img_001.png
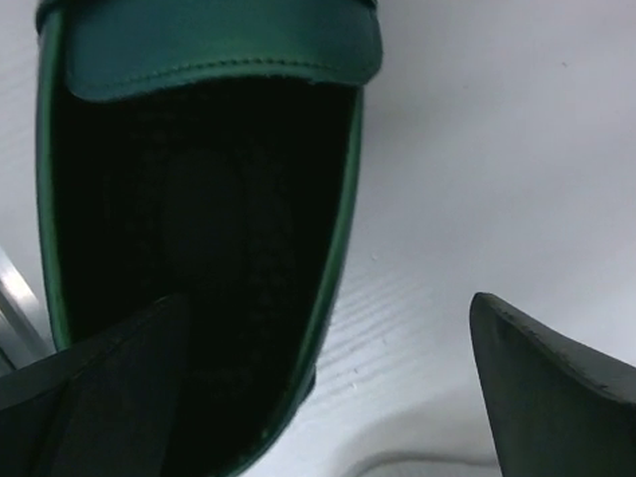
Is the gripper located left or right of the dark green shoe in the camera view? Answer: Right
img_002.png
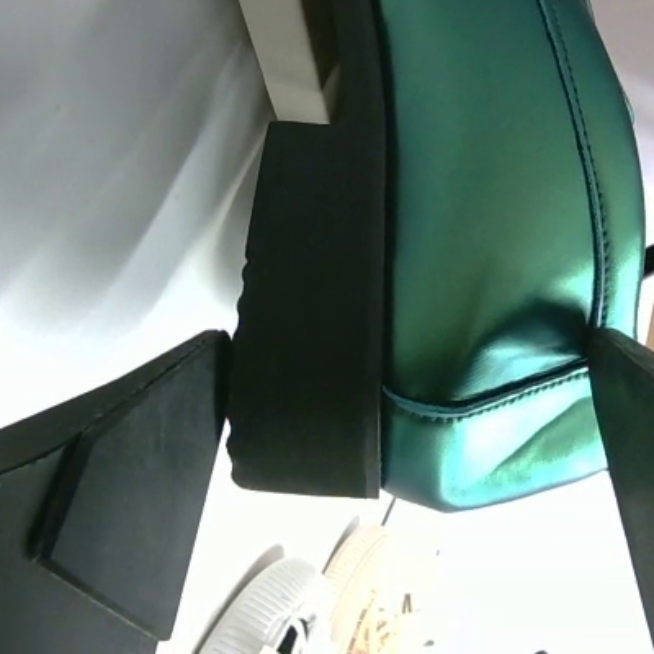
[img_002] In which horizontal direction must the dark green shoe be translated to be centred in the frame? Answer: Left
